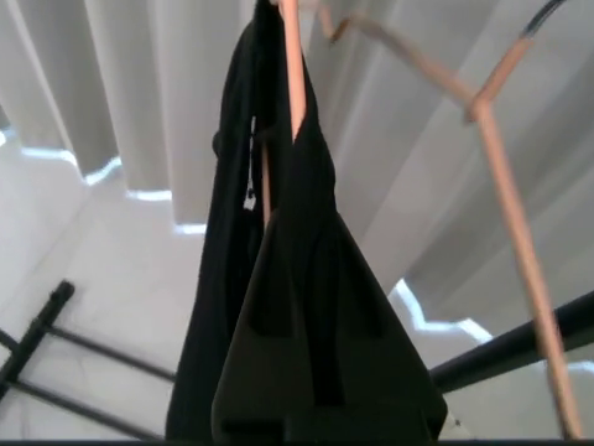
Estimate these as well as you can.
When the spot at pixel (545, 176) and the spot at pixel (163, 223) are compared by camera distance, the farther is the spot at pixel (163, 223).
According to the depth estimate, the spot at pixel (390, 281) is 1190 millimeters from the camera.
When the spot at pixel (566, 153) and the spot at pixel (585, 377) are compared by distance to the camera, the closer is the spot at pixel (566, 153).
